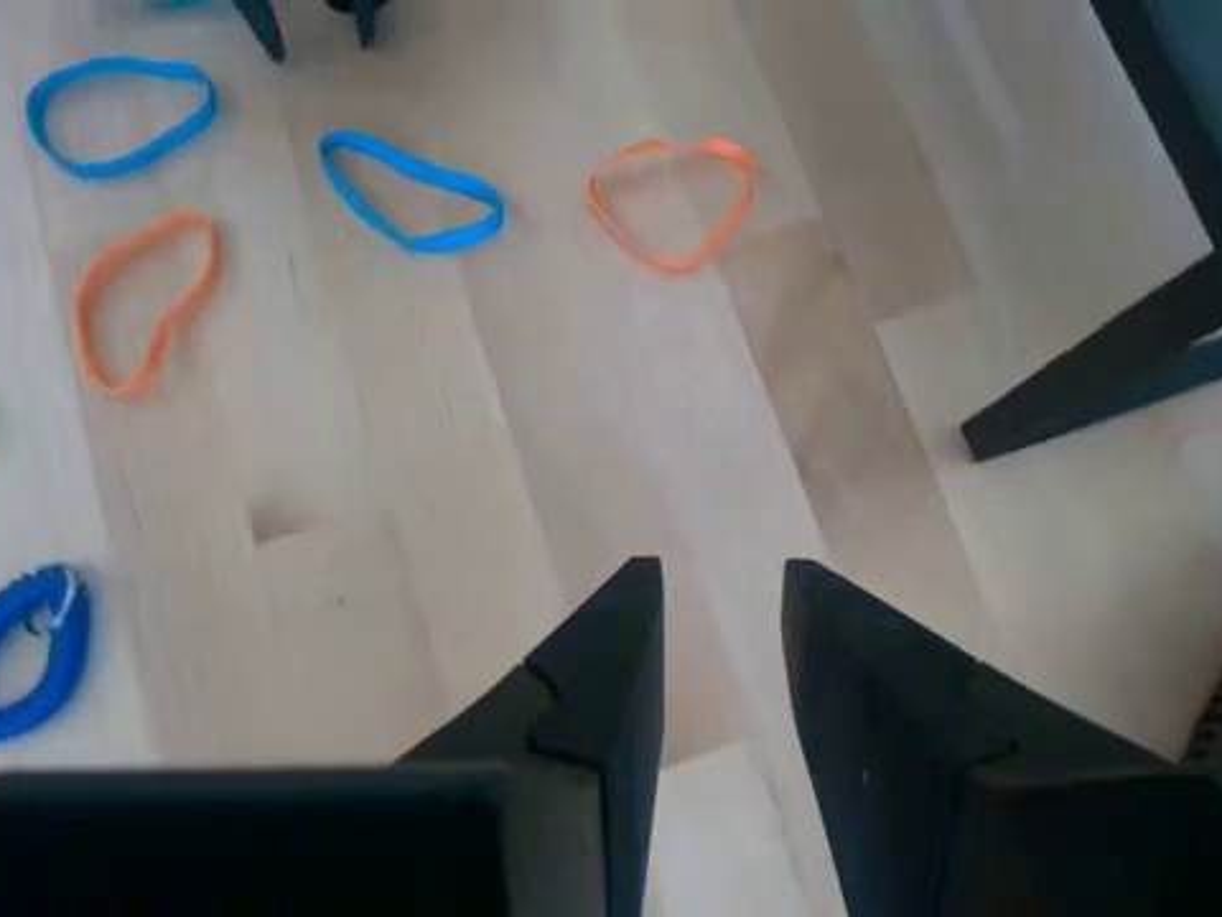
Length of the orange coil @ (182,220)? Reply in plain English.
Answer:
Based on the photo, the length of the orange coil @ (182,220) is estimated at 7.2 cm.
Along the viewing direction, how far away is the orange coil @ (182,220)? Reply in plain English.
Answer:
The orange coil @ (182,220) has a depth from the camera of 30.6 cm.
gripper aperture needed for the orange coil @ (182,220)? Reply in plain English.
Answer:
The breadth of the orange coil @ (182,220) is about 4.1 cm.
